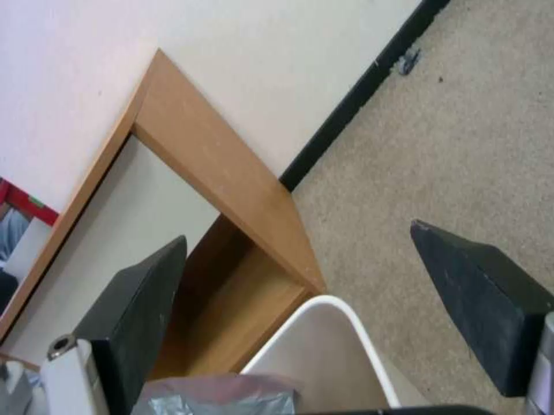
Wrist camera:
**Question:** Do you think the point at 68,230 or the point at 517,79 is closer to the camera?
A) the point at 68,230 B) the point at 517,79
**Answer:** A

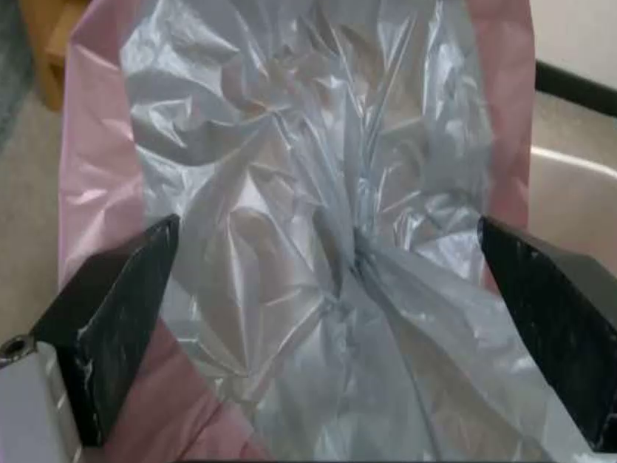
**Question:** Do you think the point at 595,365 or the point at 28,205 is closer to the camera?
A) the point at 28,205 B) the point at 595,365
**Answer:** B

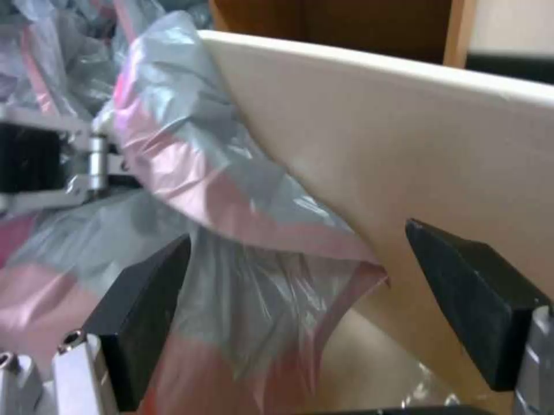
**Question:** Do you think the point at 395,395 or the point at 22,79 is closer to the camera?
A) the point at 22,79 B) the point at 395,395
**Answer:** B

